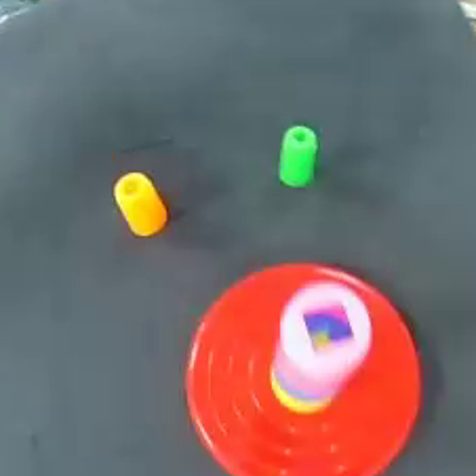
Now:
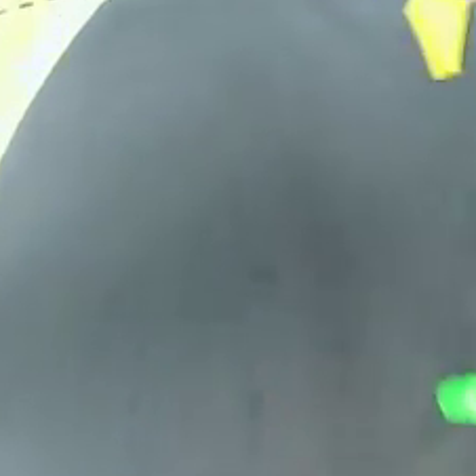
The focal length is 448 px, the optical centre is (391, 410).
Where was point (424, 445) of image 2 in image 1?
[281, 215]
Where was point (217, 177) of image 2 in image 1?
[84, 120]
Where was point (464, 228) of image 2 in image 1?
[266, 80]
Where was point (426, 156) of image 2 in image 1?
[226, 53]
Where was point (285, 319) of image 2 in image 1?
[151, 175]
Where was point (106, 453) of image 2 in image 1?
[38, 327]
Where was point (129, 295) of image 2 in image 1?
[38, 212]
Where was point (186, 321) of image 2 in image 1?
[81, 207]
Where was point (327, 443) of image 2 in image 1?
[203, 239]
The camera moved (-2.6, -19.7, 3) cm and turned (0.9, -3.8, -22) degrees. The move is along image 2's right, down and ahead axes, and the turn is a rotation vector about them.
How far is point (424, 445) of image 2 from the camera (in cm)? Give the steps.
In image 1: (281, 215)
Lens distortion: too large to triangulate
Estimated depth ≈ 30.9 cm
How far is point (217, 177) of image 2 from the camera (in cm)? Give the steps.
In image 1: (84, 120)
Lens distortion: too large to triangulate
Estimated depth ≈ 27.8 cm
